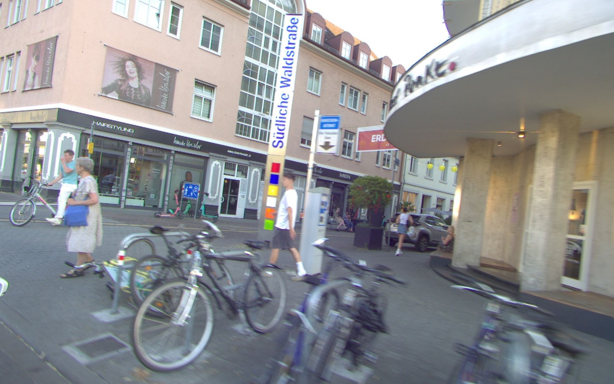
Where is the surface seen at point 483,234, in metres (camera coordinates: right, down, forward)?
(4.60, 1.08, 8.30)

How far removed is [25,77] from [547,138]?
2014 centimetres

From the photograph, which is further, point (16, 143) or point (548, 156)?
point (16, 143)

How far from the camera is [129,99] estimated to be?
14763mm

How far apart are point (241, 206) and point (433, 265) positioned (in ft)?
40.1

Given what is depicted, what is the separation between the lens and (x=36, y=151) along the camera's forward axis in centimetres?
1472

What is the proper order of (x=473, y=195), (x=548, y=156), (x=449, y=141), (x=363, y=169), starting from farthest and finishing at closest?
(x=363, y=169), (x=449, y=141), (x=473, y=195), (x=548, y=156)

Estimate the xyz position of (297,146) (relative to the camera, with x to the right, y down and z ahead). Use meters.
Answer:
(-0.62, -2.78, 20.63)

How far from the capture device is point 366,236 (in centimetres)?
1177

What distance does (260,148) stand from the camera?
62.4ft

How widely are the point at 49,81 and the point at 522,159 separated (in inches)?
712

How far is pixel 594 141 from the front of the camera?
669 cm

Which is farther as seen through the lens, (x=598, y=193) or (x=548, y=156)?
(x=598, y=193)

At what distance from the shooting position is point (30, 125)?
574 inches

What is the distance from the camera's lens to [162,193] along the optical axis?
53.8 ft

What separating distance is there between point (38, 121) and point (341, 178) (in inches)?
665

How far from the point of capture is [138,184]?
78.1 feet

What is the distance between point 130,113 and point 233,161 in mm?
5434

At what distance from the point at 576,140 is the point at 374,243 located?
22.6 ft

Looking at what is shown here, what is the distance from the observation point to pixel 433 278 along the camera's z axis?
746 cm

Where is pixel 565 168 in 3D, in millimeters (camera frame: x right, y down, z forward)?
(4751, -407, 5876)

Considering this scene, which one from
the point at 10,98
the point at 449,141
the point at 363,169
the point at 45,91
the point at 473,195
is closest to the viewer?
the point at 473,195
